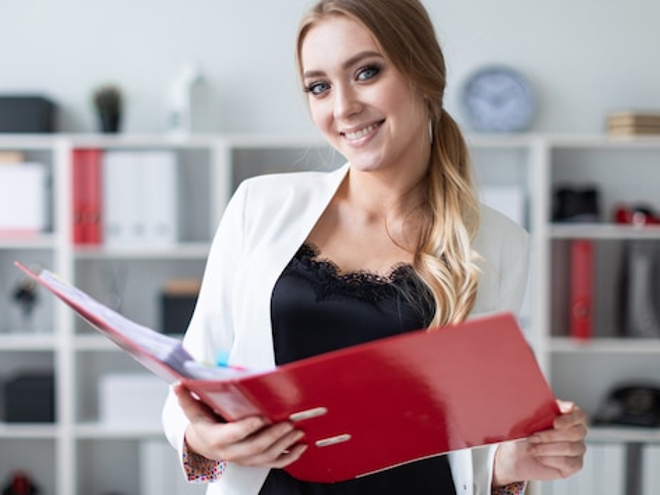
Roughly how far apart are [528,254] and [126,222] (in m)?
2.67

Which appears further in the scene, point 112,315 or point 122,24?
point 122,24

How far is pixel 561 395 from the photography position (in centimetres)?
430

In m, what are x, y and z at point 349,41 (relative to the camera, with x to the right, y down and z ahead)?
(0.03, -0.29, 1.42)

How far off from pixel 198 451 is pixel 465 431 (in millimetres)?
369

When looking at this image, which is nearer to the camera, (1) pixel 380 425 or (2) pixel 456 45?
(1) pixel 380 425

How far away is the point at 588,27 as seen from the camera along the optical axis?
14.0ft

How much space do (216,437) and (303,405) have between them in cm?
14

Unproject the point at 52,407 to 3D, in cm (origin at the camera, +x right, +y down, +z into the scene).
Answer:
(-113, 65, 402)

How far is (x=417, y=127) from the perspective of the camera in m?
1.51

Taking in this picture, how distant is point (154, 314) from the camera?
4311mm

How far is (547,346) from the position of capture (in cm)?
399

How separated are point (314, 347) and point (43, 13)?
10.7 feet

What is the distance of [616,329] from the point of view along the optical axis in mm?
4191

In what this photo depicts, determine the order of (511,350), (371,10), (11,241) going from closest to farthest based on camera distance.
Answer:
(511,350)
(371,10)
(11,241)

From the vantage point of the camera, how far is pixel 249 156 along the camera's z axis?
429 cm

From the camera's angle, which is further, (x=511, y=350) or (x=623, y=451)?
(x=623, y=451)

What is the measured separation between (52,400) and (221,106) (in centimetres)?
141

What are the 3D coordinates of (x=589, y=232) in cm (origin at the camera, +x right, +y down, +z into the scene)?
(102, -6, 399)

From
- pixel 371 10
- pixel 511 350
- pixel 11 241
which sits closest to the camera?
pixel 511 350

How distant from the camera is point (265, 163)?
169 inches

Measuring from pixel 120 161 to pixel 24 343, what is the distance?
0.83 metres

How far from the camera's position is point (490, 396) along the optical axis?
1.17m
